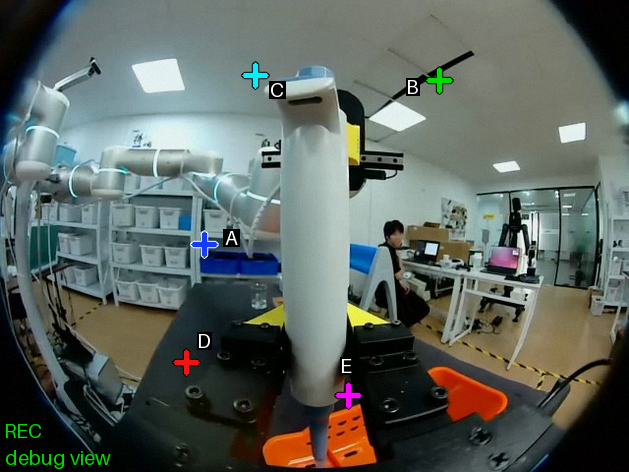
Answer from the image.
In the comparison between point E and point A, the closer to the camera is point E.
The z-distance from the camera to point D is 0.32 metres.
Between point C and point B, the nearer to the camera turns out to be point B.
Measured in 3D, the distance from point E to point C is 2.49 metres.
